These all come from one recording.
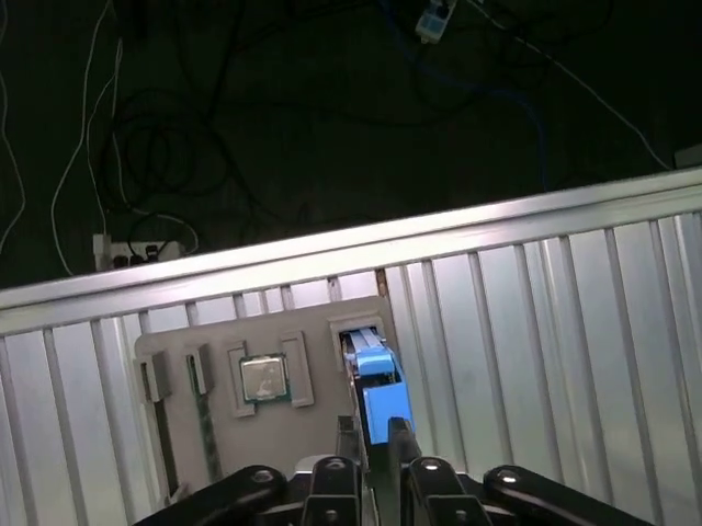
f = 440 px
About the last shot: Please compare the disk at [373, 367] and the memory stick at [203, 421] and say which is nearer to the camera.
disk

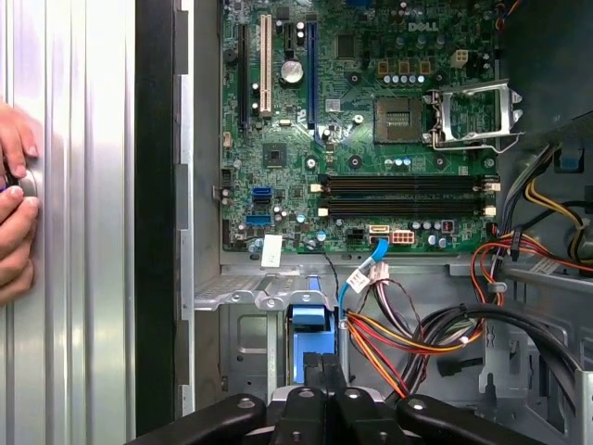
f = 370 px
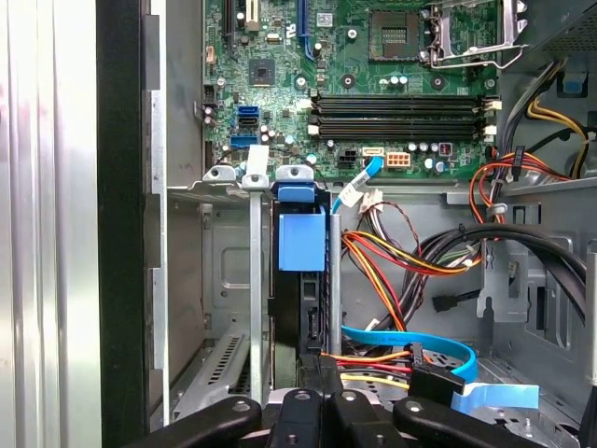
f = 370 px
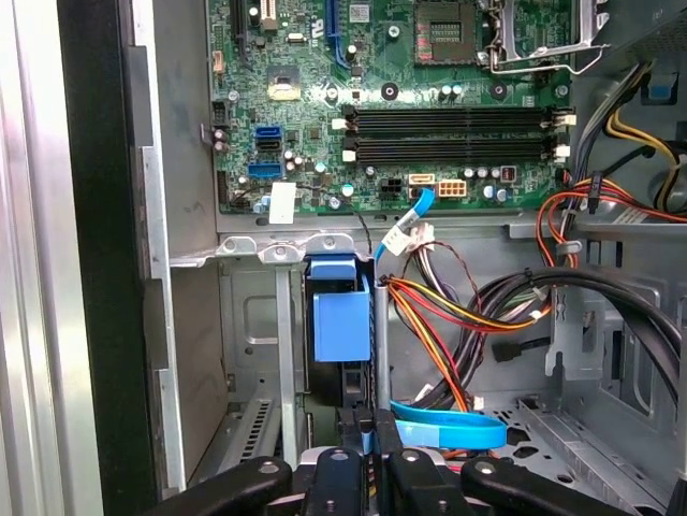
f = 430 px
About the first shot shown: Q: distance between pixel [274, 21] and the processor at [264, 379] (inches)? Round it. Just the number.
45

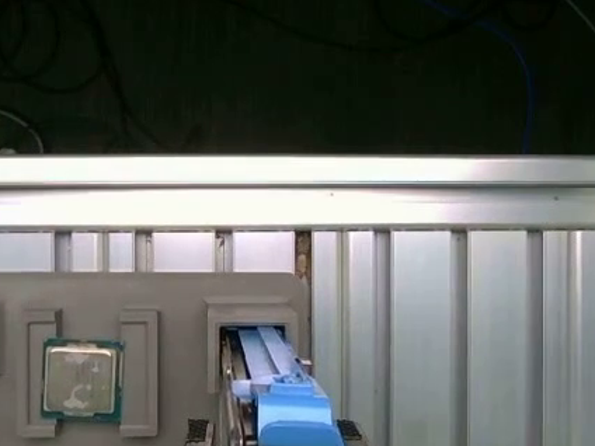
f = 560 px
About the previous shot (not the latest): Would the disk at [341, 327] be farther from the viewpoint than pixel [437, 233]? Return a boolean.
false

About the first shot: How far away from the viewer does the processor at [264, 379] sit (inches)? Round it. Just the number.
13

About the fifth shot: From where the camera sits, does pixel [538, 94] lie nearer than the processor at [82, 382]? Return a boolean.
false

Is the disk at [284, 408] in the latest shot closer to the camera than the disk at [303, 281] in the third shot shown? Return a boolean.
true

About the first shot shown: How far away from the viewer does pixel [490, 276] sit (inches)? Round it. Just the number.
14

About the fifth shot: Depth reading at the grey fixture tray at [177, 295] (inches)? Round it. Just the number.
10

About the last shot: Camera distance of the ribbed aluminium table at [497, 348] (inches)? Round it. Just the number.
12

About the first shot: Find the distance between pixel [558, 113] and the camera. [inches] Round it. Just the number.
48

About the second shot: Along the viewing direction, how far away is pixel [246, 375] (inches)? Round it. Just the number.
13

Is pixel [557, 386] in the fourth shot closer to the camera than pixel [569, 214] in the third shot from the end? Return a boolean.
false

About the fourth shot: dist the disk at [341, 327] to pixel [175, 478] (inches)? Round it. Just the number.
3

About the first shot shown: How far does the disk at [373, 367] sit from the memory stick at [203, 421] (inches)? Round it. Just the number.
8

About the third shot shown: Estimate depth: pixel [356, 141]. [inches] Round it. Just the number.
12

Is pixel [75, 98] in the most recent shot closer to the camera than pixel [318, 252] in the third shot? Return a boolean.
false

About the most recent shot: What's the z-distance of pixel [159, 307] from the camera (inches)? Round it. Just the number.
10

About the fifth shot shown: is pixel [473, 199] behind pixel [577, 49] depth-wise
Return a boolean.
false

